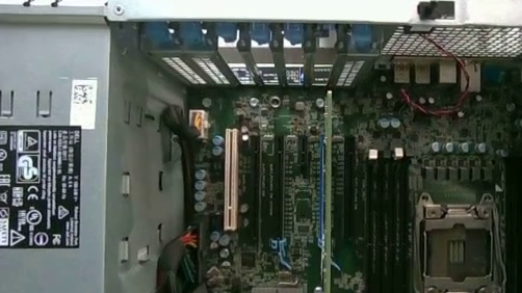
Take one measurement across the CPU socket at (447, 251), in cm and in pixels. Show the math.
True size ≈ 7.8 cm
Opposite edges: (414, 251), (501, 251)
Size in the image = 501 − 414 = 87 px
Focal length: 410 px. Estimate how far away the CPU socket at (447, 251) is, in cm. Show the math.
Distance = focal length × true size ÷ size in the image = 410 × 7.8 ÷ 87 = 36.8 cm
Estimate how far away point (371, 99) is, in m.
0.364
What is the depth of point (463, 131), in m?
0.364
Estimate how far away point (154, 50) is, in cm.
25.5
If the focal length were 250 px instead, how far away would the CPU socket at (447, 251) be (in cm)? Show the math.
Distance = focal length × true size ÷ size in the image = 250 × 7.8 ÷ 87 = 22.4 cm
